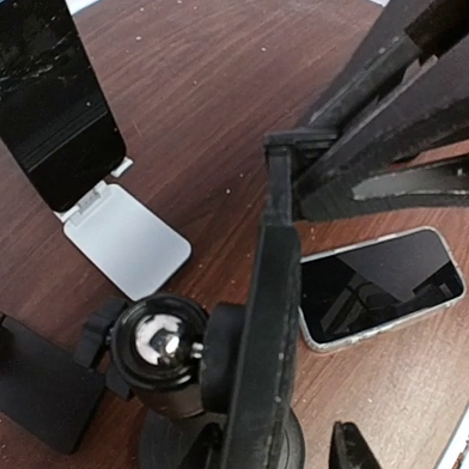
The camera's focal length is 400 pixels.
Prompt: To line up the gripper with the dark phone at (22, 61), which way, right or left, should the gripper be moved in the camera's view?
Response: left

Prompt: After a top-bottom mirror of this image, would the dark phone sit in the right or left half?
Response: left

Prompt: Which side of the photo is the white stand at (113, 229) on, left or right?
Response: left

